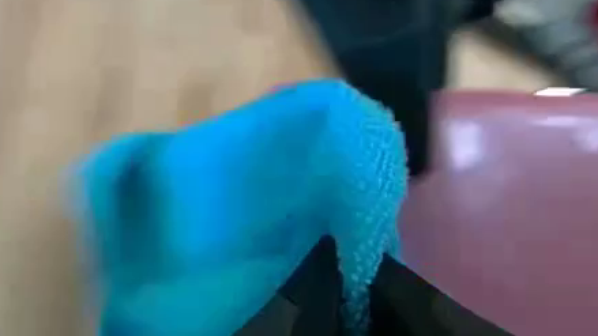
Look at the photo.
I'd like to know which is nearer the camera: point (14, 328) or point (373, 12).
point (373, 12)
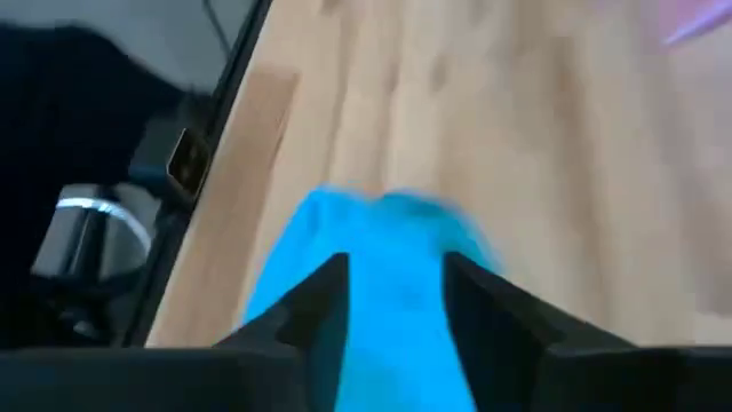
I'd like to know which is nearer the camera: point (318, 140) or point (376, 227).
point (376, 227)
